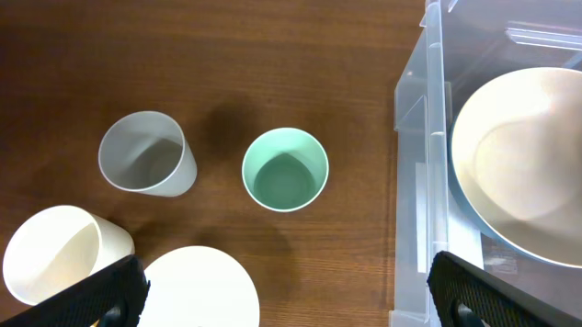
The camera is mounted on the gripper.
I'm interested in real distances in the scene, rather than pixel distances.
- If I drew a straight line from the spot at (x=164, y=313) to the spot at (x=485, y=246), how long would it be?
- 13.8 inches.
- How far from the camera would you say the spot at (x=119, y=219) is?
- 13.1 inches.
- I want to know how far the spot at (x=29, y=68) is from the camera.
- 15.4 inches.
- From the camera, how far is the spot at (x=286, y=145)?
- 12.1 inches.
